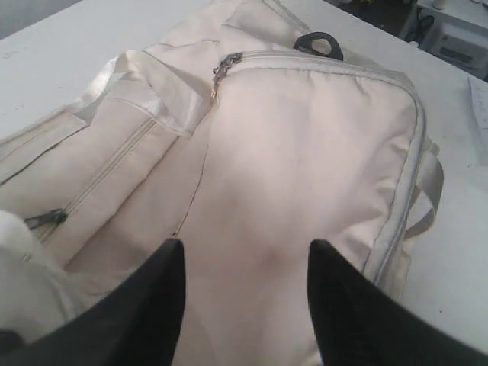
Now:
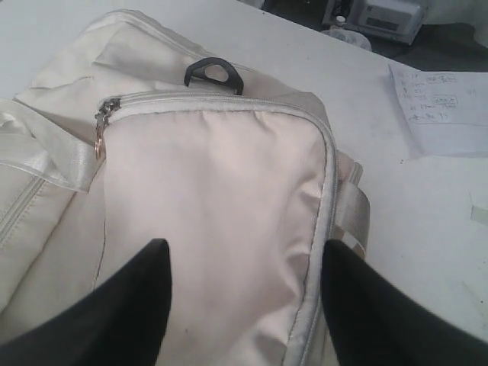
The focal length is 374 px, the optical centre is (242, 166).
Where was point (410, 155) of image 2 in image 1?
[479, 162]
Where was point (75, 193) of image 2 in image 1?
[179, 136]
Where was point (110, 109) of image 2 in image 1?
[233, 61]
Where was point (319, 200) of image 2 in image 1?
[406, 151]
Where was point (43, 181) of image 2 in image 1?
[154, 122]
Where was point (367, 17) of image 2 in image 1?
[441, 47]
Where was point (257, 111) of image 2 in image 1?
[357, 76]
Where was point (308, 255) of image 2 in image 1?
[394, 190]
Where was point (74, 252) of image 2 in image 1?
[173, 182]
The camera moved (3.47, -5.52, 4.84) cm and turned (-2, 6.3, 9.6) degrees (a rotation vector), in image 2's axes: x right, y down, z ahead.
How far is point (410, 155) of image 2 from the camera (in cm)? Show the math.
Same point in image 1: (479, 162)
Lens distortion: small
Corrected for the turn = (479, 162) rotated by (2, -6.3, -9.6) degrees = (421, 116)
Disparity in y = 116 − 155 = -39 px
Pixels from centre = 116 − 166 = -50 px
Depth = (focal length × move down − pixels from centre × move ahead) ÷ disparity = (374 × (-5.52) − (-50) × 4.84) ÷ (-39) = (-2064.48 − (-242)) ÷ (-39) = -1822.48 ÷ (-39) = 46.7 cm
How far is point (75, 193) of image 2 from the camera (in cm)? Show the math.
Same point in image 1: (179, 136)
Lens distortion: small
Corrected for the turn = (179, 136) rotated by (2, -6.3, -9.6) degrees = (130, 137)
Disparity in y = 137 − 193 = -56 px
Pixels from centre = 137 − 166 = -29 px
Depth = (focal length × move down − pixels from centre × move ahead) ÷ disparity = (374 × (-5.52) − (-29) × 4.84) ÷ (-56) = (-2064.48 − (-140.36)) ÷ (-56) = -1924.12 ÷ (-56) = 34.4 cm
